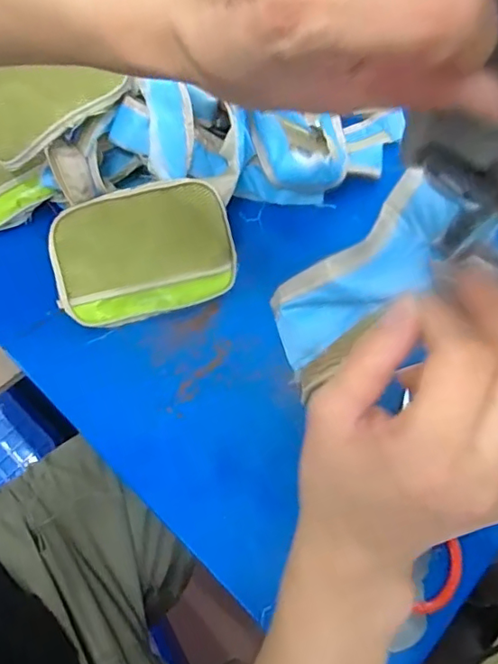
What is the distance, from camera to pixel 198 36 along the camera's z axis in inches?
7.49

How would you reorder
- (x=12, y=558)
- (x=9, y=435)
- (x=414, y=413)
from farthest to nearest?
(x=9, y=435) → (x=12, y=558) → (x=414, y=413)

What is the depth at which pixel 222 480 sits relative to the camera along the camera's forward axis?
1.700 ft

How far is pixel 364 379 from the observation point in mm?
229

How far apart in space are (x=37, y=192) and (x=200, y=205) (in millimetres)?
209

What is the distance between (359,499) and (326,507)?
0.78 inches

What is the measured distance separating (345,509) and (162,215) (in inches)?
17.13

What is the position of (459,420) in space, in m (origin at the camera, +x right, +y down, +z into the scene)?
(0.076, 0.032, 0.191)

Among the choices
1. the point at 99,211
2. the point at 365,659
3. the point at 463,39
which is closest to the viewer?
the point at 463,39

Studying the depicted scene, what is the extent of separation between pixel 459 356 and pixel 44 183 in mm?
556

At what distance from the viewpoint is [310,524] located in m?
0.239

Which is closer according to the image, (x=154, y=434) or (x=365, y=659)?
(x=365, y=659)

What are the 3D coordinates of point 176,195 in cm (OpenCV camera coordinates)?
(-7.9, -14.8, 57.7)

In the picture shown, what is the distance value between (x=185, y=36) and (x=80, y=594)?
48.7cm

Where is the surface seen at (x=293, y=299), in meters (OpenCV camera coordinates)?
(0.027, -0.020, 0.318)

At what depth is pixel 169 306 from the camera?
22.91 inches

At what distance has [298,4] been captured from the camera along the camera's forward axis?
14.1cm

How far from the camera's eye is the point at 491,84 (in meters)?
0.169

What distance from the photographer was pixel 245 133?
63.7 centimetres

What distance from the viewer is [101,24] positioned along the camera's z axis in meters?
0.210

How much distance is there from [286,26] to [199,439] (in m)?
0.439

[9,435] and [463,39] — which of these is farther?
[9,435]

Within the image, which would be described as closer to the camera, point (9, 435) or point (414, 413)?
point (414, 413)
